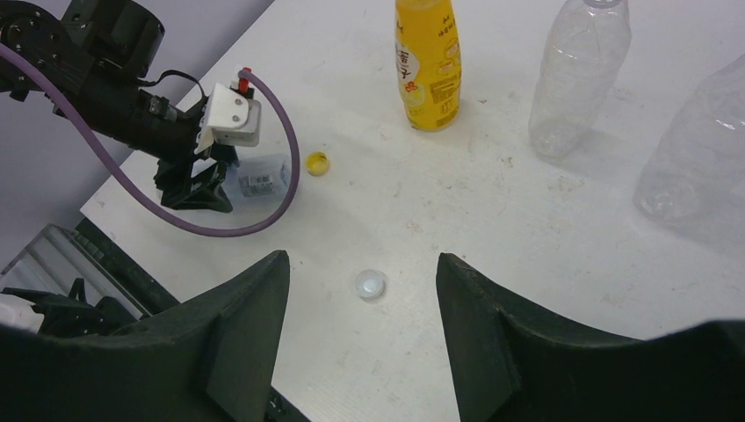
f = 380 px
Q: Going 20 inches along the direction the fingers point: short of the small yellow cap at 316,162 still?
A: No.
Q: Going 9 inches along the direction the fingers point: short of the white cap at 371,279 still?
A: No.
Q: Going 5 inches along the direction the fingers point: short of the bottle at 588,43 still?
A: Yes.
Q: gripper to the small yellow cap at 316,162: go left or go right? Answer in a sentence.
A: In the photo, the small yellow cap at 316,162 is found to the left of the gripper.
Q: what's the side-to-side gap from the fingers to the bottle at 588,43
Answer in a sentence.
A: The side-to-side move that centers the gripper on the bottle at 588,43 is 176 millimeters to the right.
